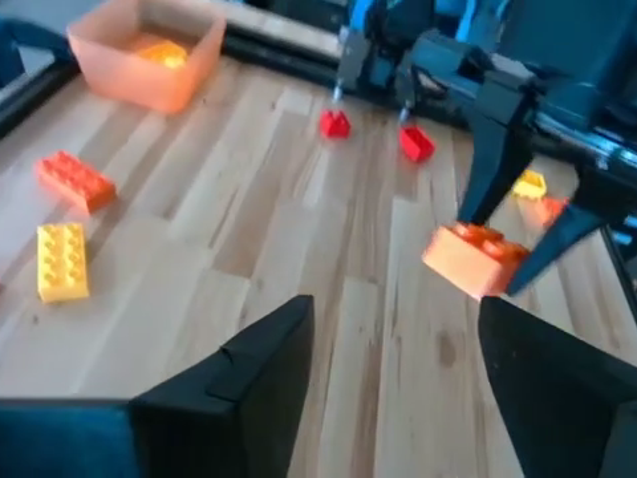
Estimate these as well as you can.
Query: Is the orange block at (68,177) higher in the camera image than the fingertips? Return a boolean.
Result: True
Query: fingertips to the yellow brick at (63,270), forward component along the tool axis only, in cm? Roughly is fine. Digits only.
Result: 21
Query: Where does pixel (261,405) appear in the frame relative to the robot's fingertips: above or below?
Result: Below
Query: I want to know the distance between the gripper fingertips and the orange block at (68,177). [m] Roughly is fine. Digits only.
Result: 0.41
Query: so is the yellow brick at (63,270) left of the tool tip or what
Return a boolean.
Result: True
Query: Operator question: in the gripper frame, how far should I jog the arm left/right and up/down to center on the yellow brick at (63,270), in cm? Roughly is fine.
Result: 25 to the left, then 8 down
